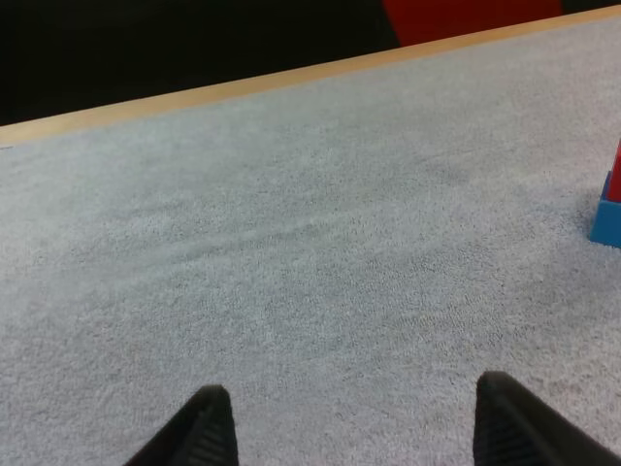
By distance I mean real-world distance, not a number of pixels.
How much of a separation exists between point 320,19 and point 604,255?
545 mm

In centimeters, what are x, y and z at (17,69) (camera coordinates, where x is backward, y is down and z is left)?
(-77.6, -22.7, 39.7)

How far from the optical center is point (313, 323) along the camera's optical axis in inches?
16.29

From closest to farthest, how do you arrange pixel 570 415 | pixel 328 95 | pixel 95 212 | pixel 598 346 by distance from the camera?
1. pixel 570 415
2. pixel 598 346
3. pixel 95 212
4. pixel 328 95

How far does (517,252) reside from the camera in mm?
447

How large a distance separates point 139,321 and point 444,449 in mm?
231

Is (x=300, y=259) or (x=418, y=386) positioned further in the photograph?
(x=300, y=259)

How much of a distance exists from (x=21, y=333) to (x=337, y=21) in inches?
23.59

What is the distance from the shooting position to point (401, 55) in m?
0.707

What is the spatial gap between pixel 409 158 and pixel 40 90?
1.753ft

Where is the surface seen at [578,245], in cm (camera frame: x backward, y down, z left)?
(-44.8, 0.1, -19.2)

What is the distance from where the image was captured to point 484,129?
575 millimetres

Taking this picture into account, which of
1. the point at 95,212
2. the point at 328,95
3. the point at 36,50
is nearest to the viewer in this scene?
the point at 95,212

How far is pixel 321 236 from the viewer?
48.2cm

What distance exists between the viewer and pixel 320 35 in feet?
2.737

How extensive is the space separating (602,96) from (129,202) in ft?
1.553

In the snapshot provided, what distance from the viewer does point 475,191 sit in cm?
50.6

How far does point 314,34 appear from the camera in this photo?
83.4cm

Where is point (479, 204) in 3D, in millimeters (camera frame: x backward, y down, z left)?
(-493, -33, -131)

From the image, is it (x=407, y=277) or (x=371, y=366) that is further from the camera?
(x=407, y=277)

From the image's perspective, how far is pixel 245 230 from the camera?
496mm

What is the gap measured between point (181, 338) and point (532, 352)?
0.235m

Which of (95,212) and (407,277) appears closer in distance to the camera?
(407,277)
